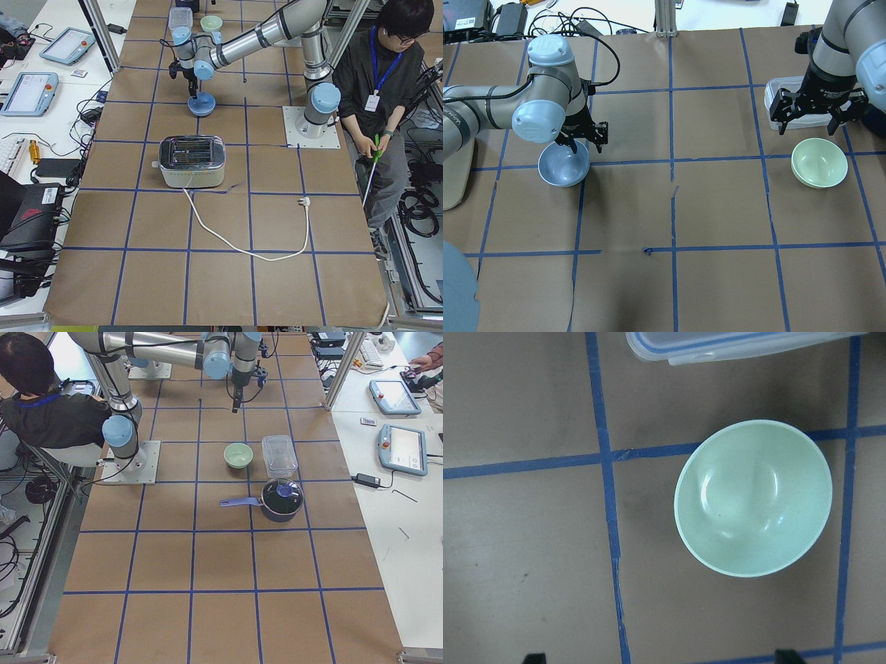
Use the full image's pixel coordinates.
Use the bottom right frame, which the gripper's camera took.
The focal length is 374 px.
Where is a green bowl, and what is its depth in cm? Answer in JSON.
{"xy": [753, 498], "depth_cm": 36.8}
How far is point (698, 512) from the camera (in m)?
0.364
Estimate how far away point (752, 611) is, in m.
0.407
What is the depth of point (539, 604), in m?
0.394
